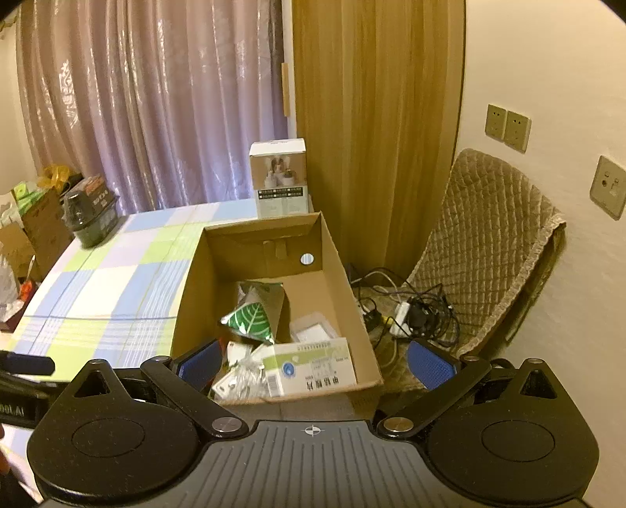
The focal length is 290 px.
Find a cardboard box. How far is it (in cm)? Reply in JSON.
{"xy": [279, 194], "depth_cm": 68.5}
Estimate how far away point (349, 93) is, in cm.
67.6
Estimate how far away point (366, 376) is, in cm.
30.3
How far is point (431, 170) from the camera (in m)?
0.846
